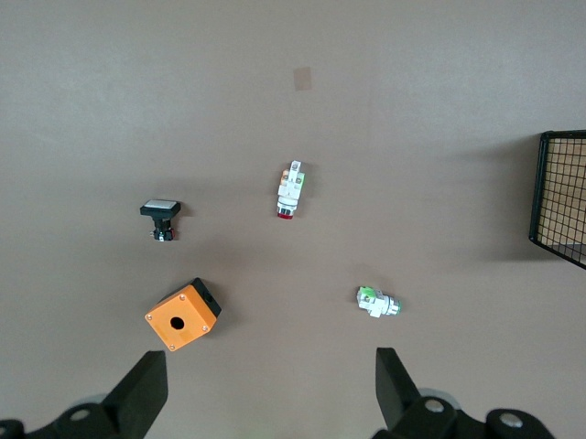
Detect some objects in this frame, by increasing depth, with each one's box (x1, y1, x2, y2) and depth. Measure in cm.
1. black wire basket: [529, 130, 586, 269]; 47.7 cm
2. white cylindrical connector: [277, 161, 304, 220]; 49.2 cm
3. orange and black box: [145, 278, 222, 351]; 52.4 cm
4. white cylindrical connector: [357, 286, 401, 317]; 52.4 cm
5. black plastic part: [191, 278, 222, 317]; 56.6 cm

